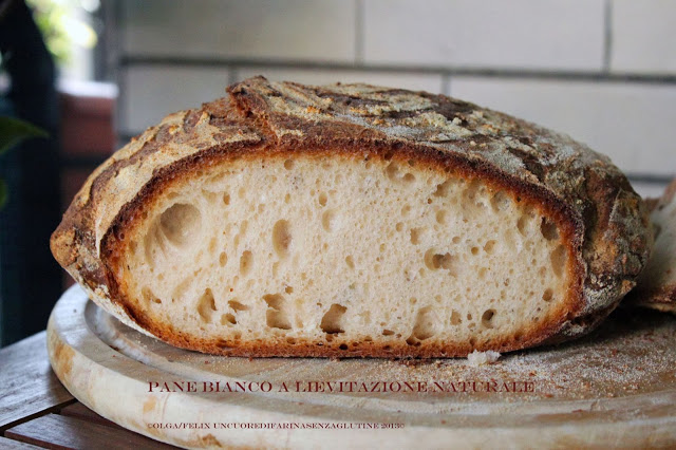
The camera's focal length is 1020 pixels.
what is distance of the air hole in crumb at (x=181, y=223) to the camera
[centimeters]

It's 40.3 cm away.

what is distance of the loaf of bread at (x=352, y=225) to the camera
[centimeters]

It's 38.9 cm away.

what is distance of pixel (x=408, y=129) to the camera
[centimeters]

It's 39.0 cm away.

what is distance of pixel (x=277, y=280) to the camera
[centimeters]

It's 39.4 cm away.

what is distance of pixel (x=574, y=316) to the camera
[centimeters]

It's 39.9 cm away.

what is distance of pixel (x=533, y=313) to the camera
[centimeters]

It's 39.9 cm away.

